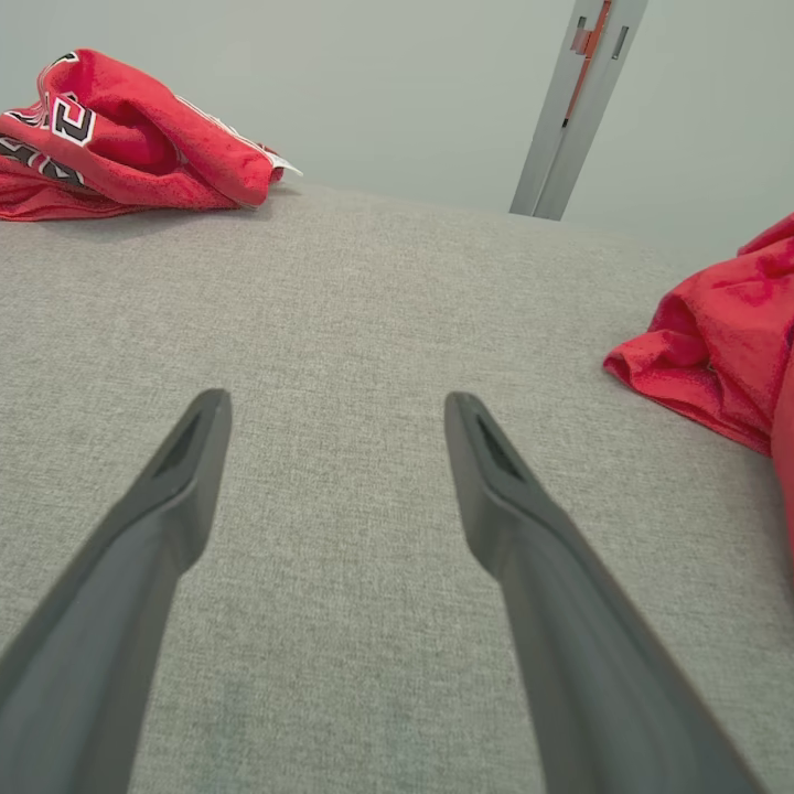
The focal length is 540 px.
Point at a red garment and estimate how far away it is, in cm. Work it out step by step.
Position in the image: (113, 150)
Edge pixels: (71, 53), (85, 216)
Apparent span = √((85 − 71)² + (216 − 53)²) = 164 px
Real span ≈ 9.6 cm
Depth = focal length × real span / apparent span = 540 × 9.6 / 164 = 31.6 cm
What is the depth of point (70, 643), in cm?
5.8
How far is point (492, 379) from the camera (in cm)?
25.7
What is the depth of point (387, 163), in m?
0.733
